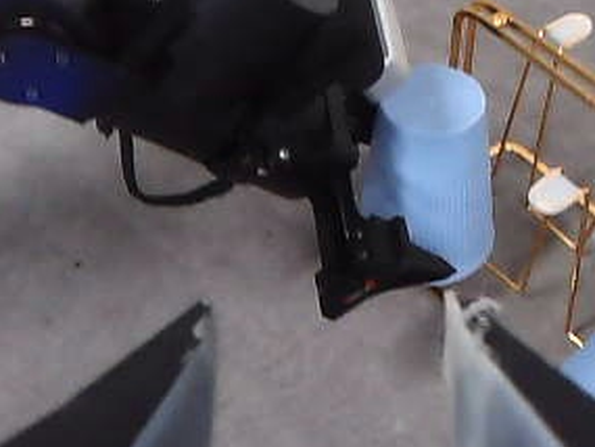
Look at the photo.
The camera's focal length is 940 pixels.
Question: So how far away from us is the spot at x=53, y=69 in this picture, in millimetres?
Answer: 380 mm

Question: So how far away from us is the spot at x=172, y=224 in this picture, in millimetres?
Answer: 621 mm

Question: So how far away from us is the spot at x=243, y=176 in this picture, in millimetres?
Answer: 431 mm

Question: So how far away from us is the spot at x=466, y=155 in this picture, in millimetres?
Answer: 465 mm

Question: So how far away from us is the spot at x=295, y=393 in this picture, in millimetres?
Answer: 553 mm

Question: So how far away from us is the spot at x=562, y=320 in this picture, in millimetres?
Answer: 575 mm

